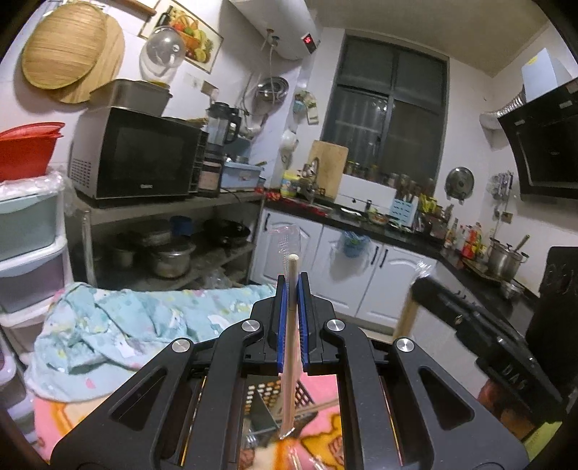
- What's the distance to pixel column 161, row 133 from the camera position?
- 56.8 centimeters
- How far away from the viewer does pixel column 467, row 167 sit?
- 145.8 centimeters
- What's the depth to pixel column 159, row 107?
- 54.7 centimeters
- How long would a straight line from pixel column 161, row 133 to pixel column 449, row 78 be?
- 243.2 centimeters
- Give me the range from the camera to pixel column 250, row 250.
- 148.0 centimeters
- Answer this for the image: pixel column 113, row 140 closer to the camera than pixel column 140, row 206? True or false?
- True
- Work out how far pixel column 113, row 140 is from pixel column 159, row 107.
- 20.5 centimeters
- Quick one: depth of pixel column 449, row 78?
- 135.6 centimeters
